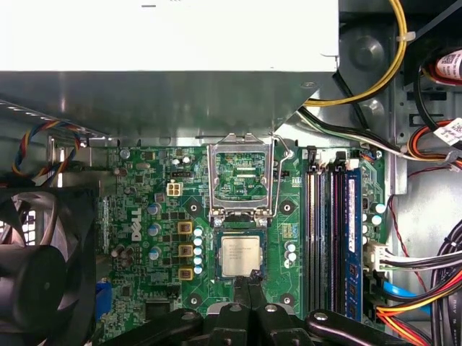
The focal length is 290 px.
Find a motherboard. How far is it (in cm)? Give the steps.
Pixel: (196, 216)
Opposite edges: (99, 243), (382, 223)
Span in the image = √((382 - 99)² + (243 - 223)²) = 284 px
Real span ≈ 22.6 cm
Depth = focal length · real span / span in the image = 290 · 22.6 / 284 = 23.1 cm
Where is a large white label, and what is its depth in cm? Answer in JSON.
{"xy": [351, 244], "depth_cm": 21.0}
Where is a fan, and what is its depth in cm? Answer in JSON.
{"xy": [47, 277], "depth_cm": 13.3}
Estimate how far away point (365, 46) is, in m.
0.24
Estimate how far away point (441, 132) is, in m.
0.17
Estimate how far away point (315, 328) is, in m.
0.10
